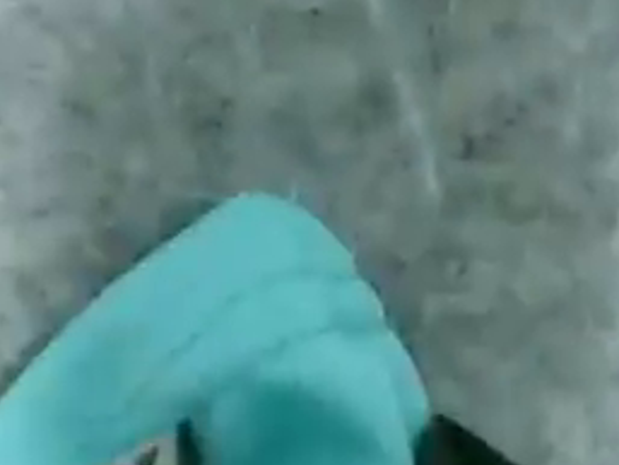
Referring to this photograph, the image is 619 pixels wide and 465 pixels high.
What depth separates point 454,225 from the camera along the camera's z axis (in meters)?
0.14

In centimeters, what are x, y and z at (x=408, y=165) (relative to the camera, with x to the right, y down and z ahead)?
(1.2, -0.8, 13.7)

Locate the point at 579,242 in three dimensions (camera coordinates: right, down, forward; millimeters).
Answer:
(35, 1, 142)

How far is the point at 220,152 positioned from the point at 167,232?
1.2 cm

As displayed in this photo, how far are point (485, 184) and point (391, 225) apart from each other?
0.01 meters

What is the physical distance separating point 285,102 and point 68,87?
26mm

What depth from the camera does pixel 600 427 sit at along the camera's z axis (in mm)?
148

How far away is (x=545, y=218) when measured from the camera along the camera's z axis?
141mm

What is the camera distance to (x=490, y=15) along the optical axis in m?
0.13

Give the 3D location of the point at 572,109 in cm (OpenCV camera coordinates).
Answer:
(3.2, -1.5, 13.8)

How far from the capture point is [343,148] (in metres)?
0.14

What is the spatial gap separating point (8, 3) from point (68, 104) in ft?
0.04

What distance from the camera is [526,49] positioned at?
13.5 cm

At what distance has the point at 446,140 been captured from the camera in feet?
0.45

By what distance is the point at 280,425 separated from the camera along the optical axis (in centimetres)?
12.1

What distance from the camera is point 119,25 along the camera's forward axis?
0.13 metres

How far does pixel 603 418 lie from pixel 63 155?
7.9 cm
